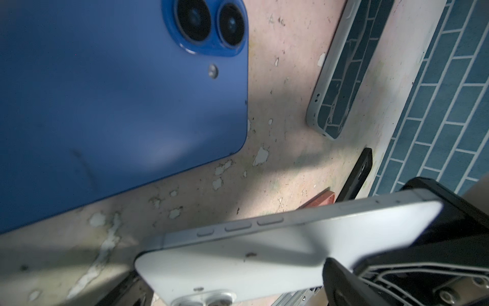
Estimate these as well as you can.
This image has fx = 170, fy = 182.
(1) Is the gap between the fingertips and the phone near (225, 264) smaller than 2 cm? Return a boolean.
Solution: True
